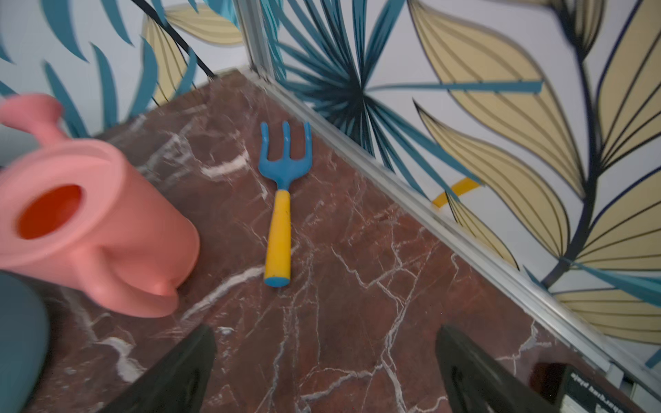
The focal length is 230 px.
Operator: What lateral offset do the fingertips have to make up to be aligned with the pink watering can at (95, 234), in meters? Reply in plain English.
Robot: The lateral offset of the pink watering can at (95, 234) from the gripper fingertips is 0.151 meters left.
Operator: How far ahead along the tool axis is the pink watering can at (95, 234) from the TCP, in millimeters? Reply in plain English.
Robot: For the fingertips to be even with the pink watering can at (95, 234), the arm must advance 63 millimeters.
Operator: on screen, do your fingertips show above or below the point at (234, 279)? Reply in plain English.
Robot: In the photo, the fingertips are below the point at (234, 279).
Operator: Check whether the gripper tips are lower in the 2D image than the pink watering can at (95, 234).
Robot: Yes.
